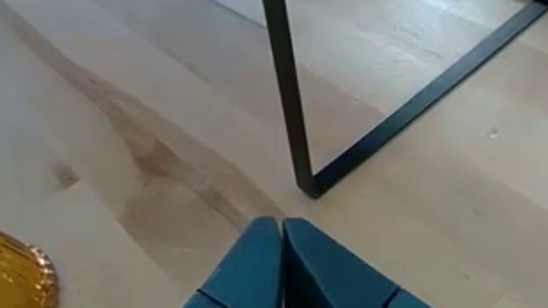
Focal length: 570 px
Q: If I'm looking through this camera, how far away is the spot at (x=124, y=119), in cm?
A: Approximately 31.6 cm.
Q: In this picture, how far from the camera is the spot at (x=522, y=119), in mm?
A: About 280 mm.
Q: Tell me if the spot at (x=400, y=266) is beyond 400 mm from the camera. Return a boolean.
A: False
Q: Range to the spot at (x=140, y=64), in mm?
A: Depth: 348 mm.
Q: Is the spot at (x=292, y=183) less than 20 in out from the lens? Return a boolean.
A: True
